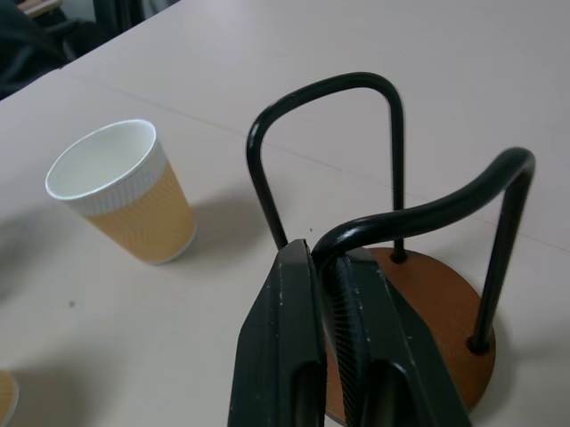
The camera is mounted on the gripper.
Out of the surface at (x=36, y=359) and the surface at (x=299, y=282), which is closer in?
The surface at (x=299, y=282)
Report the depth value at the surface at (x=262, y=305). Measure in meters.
0.070 metres
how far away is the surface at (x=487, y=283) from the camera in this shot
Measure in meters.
0.145 metres
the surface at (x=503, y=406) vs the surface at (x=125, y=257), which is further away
The surface at (x=125, y=257)
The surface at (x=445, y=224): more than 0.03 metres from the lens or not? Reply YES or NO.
YES
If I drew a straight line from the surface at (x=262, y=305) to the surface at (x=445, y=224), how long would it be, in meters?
0.042 metres
